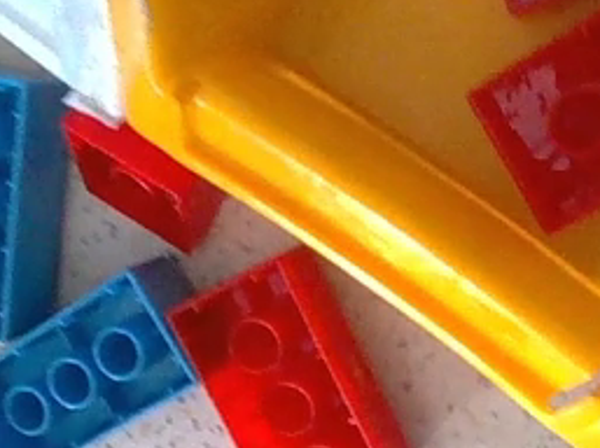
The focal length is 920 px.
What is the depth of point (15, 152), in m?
0.209
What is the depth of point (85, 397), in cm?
22.6
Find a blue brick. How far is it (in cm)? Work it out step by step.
Location: (103, 362)
Opposite edges: (57, 312), (123, 422)
Apparent size = √((123 - 57)² + (422 - 312)²) = 128 px
True size ≈ 3.1 cm
Depth = focal length × true size / apparent size = 920 × 3.1 / 128 = 22.3 cm
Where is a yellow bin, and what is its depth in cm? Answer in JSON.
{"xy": [311, 15], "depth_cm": 19.8}
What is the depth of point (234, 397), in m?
0.210
